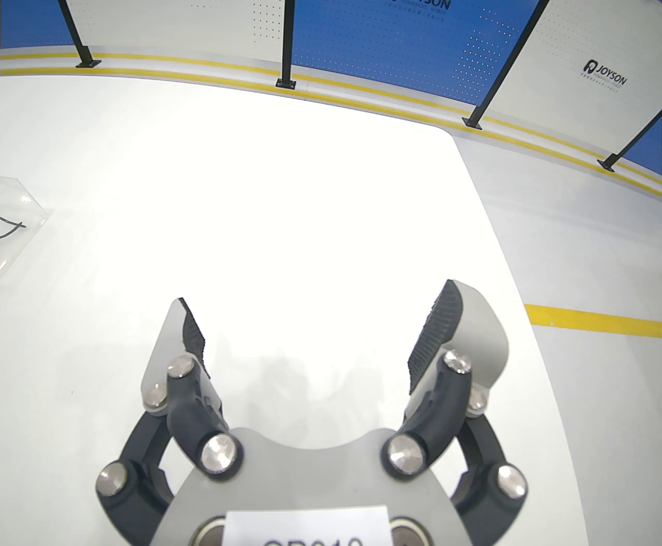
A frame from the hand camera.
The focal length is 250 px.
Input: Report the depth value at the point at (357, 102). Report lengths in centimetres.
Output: about 165.7 centimetres
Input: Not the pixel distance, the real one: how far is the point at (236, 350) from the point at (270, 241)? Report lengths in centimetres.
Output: about 10.6 centimetres
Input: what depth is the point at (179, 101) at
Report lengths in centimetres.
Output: about 36.4 centimetres
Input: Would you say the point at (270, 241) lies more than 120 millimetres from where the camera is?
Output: yes
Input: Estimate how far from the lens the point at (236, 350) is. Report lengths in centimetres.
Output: about 18.8 centimetres
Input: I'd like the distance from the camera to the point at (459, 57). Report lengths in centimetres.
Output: about 141.9 centimetres
